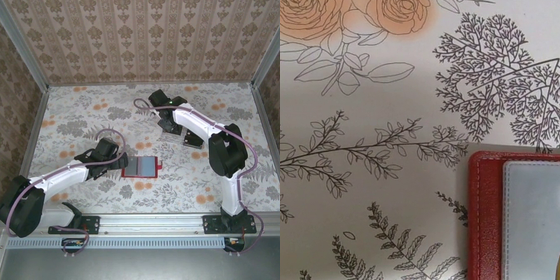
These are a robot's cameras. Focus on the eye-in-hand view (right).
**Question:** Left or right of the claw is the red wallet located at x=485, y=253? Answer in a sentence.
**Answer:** Compared with the jaws, the red wallet located at x=485, y=253 is off to the right.

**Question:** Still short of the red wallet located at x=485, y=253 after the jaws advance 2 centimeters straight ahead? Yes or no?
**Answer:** Yes

